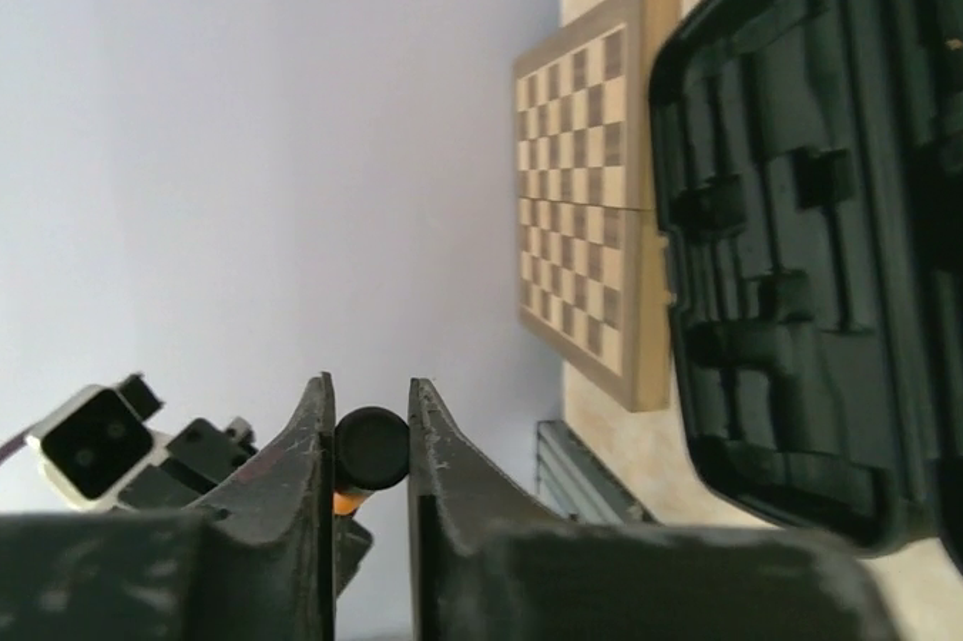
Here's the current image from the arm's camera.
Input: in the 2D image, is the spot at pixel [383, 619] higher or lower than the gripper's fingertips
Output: In the 2D image, the spot at pixel [383, 619] appears lower than the gripper's fingertips.
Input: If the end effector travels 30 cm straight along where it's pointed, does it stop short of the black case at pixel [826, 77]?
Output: No.
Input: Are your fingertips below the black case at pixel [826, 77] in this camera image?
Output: Yes.
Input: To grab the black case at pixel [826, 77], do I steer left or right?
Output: The answer is right.
